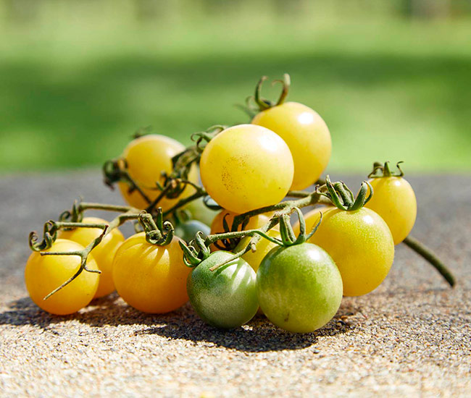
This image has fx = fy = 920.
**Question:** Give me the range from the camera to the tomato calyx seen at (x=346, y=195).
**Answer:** 27.5 centimetres

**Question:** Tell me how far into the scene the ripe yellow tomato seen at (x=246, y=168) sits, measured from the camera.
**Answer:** 27.5 centimetres

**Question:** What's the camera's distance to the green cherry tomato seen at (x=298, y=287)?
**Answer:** 25.5 centimetres

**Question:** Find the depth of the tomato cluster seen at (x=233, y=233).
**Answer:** 26.9 centimetres

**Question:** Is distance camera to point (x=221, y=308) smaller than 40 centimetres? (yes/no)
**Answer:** Yes

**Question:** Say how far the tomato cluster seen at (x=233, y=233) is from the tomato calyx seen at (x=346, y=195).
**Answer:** 3.6 centimetres

